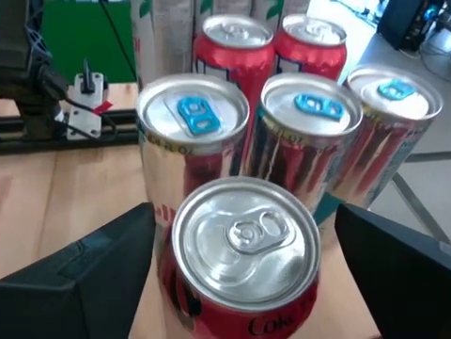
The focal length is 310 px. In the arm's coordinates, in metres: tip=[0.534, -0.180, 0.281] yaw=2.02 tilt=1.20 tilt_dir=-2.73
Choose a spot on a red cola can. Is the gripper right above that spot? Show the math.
Red cola can: pixel (241, 250)
Going straight down, the gripper lands at: (251, 225)
Offset right in the image ≈ -0.004 m
Offset up in the image ≈ -0.009 m
Image right, in the arm's axes = (cos(yaw), sin(yaw)) = (cos(2.02), sin(2.02)) = (-0.434, 0.901)
Image up, in the arm's axes = (-sin(yaw), cos(yaw)) = (-0.901, -0.434)
Move = offset right · image right + offset up · image up = -0.004 · (-0.434, 0.901) + (-0.009) · (-0.901, -0.434) = (0.010, 0.000) m
Target = tip + move = (0.534, -0.180) + (0.010, 0.000) = (0.544, -0.180) m
Length of the move = √(0.010² + 0.000²) = 0.010 m
Lined up (within 0.02 m)? 0.010 < 0.02, so yes
